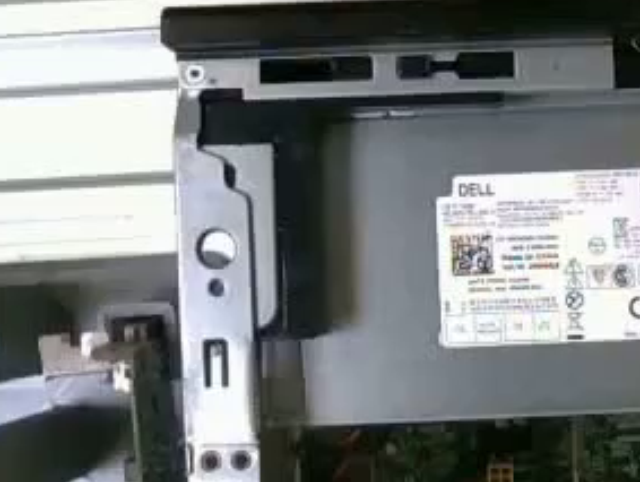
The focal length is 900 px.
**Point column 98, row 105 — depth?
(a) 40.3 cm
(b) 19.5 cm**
a

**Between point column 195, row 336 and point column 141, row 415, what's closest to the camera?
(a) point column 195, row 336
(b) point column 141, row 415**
a

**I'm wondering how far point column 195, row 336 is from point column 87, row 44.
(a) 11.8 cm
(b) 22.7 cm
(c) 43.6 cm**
b

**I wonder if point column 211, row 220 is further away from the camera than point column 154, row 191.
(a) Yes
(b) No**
b

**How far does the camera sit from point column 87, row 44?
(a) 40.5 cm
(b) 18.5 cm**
a

